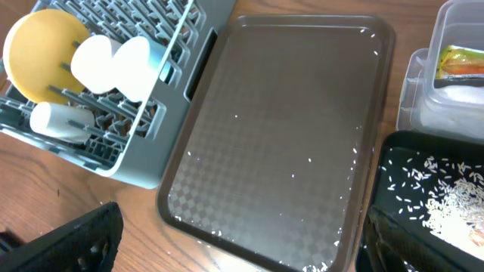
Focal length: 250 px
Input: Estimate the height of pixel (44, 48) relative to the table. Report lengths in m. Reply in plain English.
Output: Relative to the table, the height of pixel (44, 48) is 0.139 m.
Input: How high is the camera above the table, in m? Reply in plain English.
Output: The camera is 0.359 m above the table.
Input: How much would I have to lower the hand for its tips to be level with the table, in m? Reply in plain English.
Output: To bring its tips level with the table, the hand must descend 0.265 m.
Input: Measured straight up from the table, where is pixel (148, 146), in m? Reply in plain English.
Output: Relative to the table, the height of pixel (148, 146) is 0.062 m.
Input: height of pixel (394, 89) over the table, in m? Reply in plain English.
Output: Measured up from the table, pixel (394, 89) is at 0.000 m.
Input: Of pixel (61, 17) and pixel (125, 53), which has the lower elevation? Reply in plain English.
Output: The one that's lower is pixel (125, 53).
